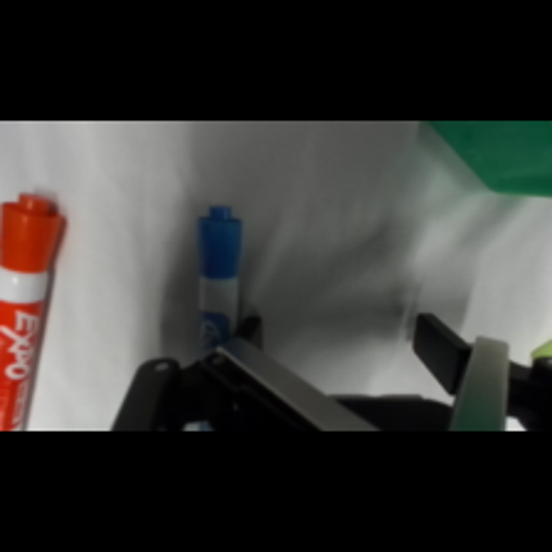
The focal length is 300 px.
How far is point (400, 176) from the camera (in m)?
0.14
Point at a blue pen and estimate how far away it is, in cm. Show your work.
Location: (220, 232)
Edge pixels: (200, 280), (237, 280)
Size in pixels = 237 - 200 = 37 px
Physical size ≈ 1.6 cm
Depth = focal length · physical size / size in pixels = 300 · 1.6 / 37 = 13.0 cm
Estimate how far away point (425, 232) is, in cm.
14.7
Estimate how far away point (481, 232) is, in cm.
15.1
